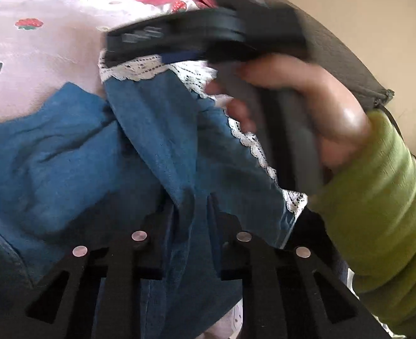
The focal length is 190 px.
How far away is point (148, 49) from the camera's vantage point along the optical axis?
0.308 ft

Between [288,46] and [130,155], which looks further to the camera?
[130,155]

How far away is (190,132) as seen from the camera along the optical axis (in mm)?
185

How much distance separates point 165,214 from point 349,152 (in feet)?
0.445

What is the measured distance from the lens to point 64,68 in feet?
0.517

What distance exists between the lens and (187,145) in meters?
0.175

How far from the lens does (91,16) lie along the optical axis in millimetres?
256

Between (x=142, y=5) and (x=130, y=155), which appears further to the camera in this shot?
(x=142, y=5)

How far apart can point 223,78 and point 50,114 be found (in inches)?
5.47

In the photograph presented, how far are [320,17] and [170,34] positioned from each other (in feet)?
6.109

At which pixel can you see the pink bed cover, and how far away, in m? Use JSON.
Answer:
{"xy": [43, 46], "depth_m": 0.146}

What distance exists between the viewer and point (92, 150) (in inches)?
4.44

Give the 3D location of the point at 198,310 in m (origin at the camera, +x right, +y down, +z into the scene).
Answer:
(-0.004, 0.102, 0.113)

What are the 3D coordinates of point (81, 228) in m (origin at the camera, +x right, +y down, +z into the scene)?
(-0.073, 0.037, 0.092)

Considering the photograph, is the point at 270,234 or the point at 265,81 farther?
the point at 270,234

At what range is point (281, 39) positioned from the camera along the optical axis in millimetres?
81

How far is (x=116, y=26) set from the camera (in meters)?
0.283

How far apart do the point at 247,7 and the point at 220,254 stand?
0.405 feet
